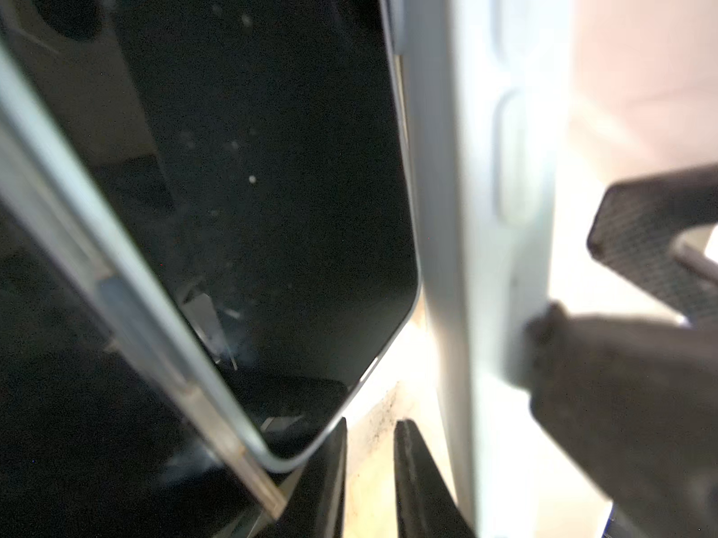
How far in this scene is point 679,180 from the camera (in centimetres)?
7.0

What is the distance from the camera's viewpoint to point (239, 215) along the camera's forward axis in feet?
0.21

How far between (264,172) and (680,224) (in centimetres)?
10.1

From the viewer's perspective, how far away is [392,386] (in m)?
0.14

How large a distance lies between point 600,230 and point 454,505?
3.09 inches

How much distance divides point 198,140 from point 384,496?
0.16 m

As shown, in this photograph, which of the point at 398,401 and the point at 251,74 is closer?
the point at 251,74

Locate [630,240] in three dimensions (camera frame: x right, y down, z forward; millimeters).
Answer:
(75, -8, 79)

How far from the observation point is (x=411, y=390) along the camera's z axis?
0.477 feet

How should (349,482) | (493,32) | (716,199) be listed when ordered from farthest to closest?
(349,482), (716,199), (493,32)

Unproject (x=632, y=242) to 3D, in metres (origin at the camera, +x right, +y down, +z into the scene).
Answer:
(0.075, -0.007, 0.079)

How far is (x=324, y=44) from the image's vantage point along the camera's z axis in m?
0.07

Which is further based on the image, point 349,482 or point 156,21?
point 349,482

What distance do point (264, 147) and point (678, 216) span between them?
10.0 cm

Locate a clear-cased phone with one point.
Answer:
(276, 209)

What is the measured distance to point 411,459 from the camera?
0.08 m

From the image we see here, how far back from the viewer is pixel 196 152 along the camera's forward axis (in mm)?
56

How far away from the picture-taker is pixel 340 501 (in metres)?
0.08
